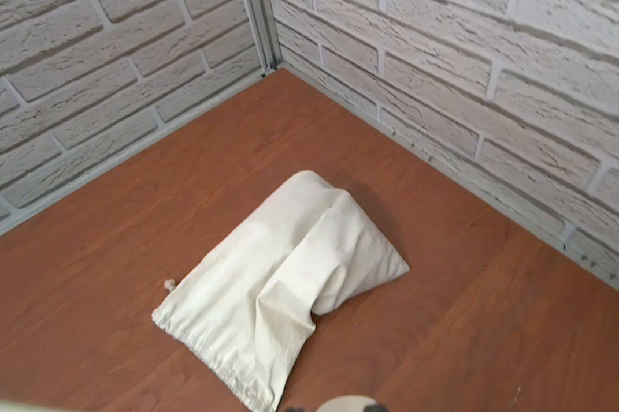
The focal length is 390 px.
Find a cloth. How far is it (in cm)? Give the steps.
Position in the image: (306, 253)
Edge pixels: (209, 367), (358, 206)
Apparent span = √((358 - 209)² + (367 - 206)²) = 219 px
Real span ≈ 22.5 cm
Depth = focal length × real span / apparent span = 390 × 22.5 / 219 = 40.1 cm
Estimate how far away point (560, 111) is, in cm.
40.7
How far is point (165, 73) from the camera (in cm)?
68.2
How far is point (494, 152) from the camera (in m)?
0.502
